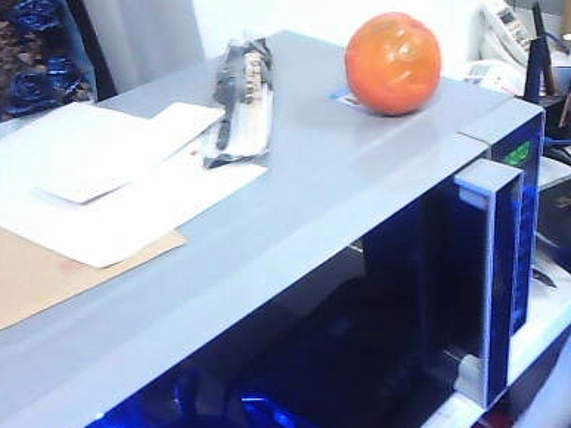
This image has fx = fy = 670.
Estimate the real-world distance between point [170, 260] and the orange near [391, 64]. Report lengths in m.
0.213m

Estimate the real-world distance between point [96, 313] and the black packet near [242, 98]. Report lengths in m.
0.245m

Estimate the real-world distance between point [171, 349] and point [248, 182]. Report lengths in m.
0.153m

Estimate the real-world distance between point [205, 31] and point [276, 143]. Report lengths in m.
0.350m

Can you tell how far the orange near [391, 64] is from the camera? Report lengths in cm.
48.5cm

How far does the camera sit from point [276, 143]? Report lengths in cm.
51.3cm

